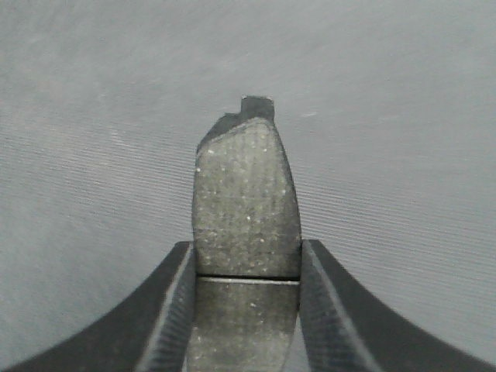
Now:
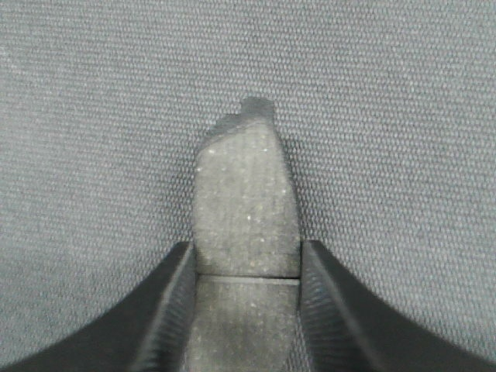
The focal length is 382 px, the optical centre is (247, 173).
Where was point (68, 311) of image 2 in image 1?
[119, 287]
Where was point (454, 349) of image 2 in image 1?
on the gripper
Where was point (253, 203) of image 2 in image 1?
moved
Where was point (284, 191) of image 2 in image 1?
moved
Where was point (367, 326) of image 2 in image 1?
on the gripper
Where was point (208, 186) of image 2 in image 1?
moved
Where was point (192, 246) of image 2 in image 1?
on the gripper
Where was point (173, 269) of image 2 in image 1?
on the gripper
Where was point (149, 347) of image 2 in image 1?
on the gripper
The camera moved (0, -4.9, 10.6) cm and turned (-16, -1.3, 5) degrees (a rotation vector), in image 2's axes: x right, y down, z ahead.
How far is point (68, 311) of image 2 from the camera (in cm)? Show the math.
Match in image 1: (119, 287)
Lens distortion: small
Without the rotation = (119, 287) rotated by (16, 1.3, -5) degrees = (139, 187)
Parallax in y = 187 − 311 = -124 px
Pixels from centre = 187 − 173 = 14 px
Depth = (focal length × move down − pixels from centre × move ahead) ÷ parallax = (382 × (-4.9) − 14 × 10.6) ÷ (-124) = (-1871.8 − 148.4) ÷ (-124) = -2020.2 ÷ (-124) = 16.3 cm
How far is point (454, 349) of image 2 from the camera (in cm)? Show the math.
Match in image 1: it moves with the camera, so can't triangulate
Depth ≈ 6.5 cm
